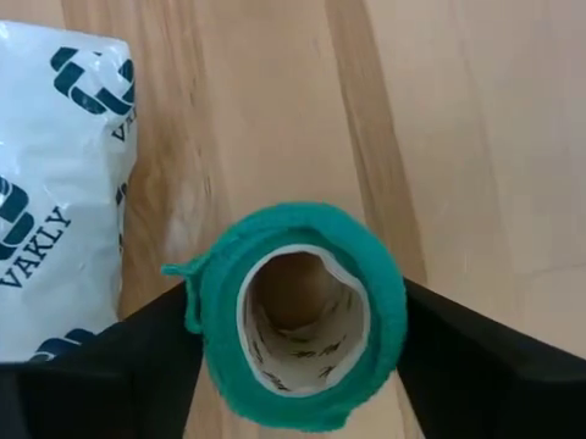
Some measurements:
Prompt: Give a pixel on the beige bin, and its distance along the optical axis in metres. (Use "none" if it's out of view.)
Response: none

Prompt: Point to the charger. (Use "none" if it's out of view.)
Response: none

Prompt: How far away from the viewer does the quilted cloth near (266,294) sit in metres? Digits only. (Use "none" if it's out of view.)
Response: none

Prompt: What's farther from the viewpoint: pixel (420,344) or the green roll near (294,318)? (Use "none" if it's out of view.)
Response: green roll near (294,318)

